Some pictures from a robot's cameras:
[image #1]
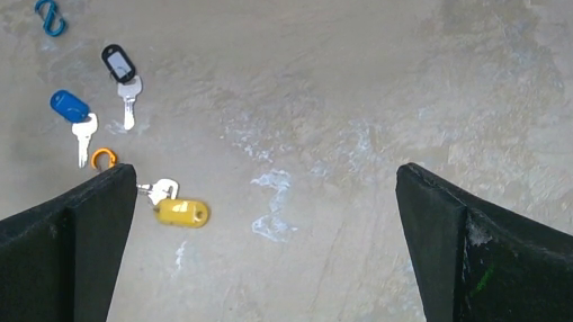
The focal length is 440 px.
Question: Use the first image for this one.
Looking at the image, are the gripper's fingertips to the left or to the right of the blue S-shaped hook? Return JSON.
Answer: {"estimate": "right"}

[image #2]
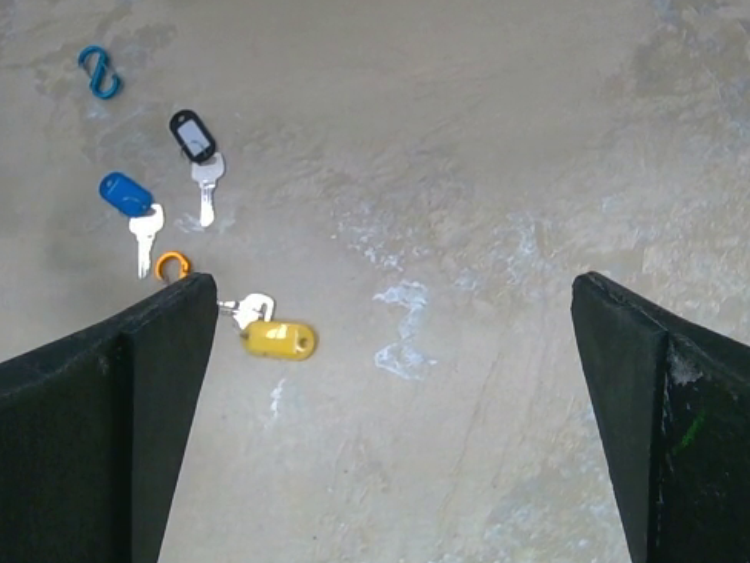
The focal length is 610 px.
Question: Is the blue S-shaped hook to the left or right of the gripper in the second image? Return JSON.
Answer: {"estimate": "left"}

